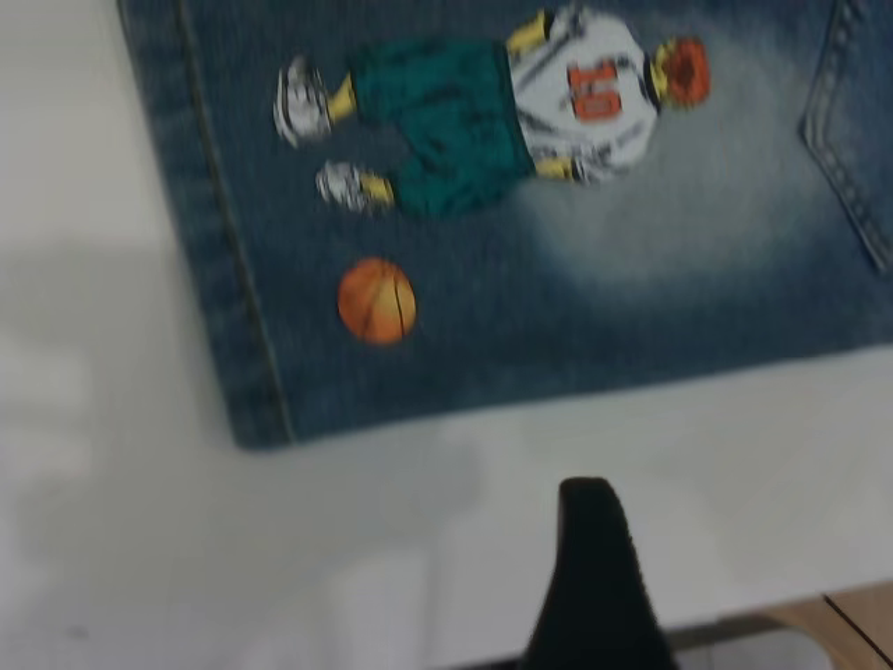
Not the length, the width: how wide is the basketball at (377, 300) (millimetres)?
24 mm
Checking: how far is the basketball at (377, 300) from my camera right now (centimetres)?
26.8 cm
